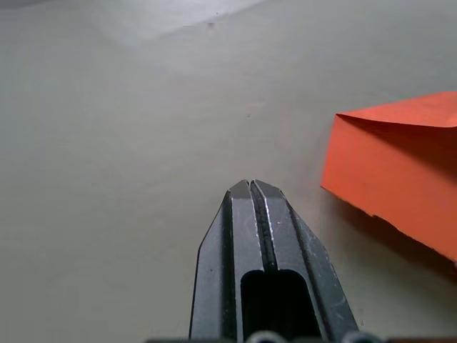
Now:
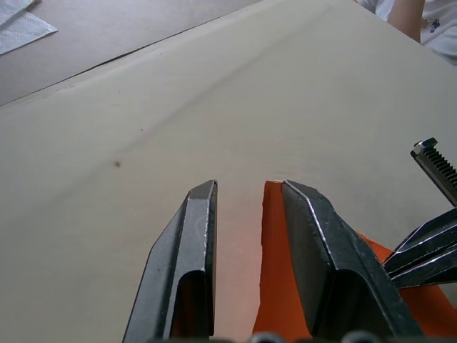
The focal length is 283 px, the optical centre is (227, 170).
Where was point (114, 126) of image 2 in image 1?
[192, 13]
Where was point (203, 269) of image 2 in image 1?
on the gripper
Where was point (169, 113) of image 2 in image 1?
[235, 10]
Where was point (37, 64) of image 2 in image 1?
out of view
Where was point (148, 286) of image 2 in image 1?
on the gripper
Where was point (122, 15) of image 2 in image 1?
out of view
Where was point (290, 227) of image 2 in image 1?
on the gripper
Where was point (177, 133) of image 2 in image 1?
[241, 22]
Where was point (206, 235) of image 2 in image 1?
on the gripper
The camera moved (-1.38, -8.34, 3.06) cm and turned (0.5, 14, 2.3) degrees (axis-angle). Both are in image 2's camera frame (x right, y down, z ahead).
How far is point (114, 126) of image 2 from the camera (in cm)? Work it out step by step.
Same point in image 1: (192, 13)
Lens distortion: small
With the camera's turn undone = (192, 13) rotated by (-0.5, -14, -2.3) degrees = (112, 9)
Parallax in y = 9 - 126 = -117 px
Pixels from centre = 9 - 170 = -161 px
Depth = (focal length · move down - pixels from centre · move ahead) / parallax = (283 · (-8.34) - (-161) · 3.06) / (-117) = (-2360.22 - (-492.66)) / (-117) = -1867.56 / (-117) = 16.0 cm
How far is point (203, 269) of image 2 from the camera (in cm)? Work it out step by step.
Same point in image 1: it moves with the camera, so can't triangulate
Depth ≈ 6.0 cm
